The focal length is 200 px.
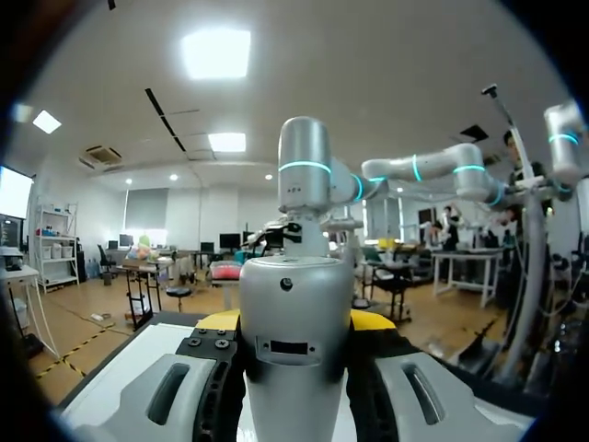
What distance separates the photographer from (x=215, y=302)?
2780 mm

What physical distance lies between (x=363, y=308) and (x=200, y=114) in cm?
304.9

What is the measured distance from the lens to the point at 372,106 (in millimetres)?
2018

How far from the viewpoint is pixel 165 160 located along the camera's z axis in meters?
3.125

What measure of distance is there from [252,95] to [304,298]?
2431 millimetres

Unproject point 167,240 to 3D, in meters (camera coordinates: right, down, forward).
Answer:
(-3.139, 0.309, 3.912)

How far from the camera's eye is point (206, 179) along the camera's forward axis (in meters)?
4.171

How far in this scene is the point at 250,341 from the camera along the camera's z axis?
0.071 meters

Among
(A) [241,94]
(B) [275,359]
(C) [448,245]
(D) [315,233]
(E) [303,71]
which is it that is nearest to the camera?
(B) [275,359]

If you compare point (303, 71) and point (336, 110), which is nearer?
point (303, 71)

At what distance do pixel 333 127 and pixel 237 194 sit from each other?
9.338ft

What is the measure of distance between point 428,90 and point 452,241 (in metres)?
2.874

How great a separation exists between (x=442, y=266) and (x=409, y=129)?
9.770 ft

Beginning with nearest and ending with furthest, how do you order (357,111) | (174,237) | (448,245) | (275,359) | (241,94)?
(275,359), (241,94), (357,111), (448,245), (174,237)

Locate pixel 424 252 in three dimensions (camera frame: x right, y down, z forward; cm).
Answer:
(294.0, 58.2, 386.5)

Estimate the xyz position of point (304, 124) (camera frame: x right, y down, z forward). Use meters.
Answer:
(0.010, -0.194, 0.332)

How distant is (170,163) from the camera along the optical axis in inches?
126.52

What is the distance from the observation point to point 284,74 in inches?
60.59

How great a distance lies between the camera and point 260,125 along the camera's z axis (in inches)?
99.69

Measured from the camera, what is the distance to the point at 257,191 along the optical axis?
4662mm

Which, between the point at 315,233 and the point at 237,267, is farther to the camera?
the point at 237,267

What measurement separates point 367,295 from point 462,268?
2.178m

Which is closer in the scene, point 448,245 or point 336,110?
point 336,110
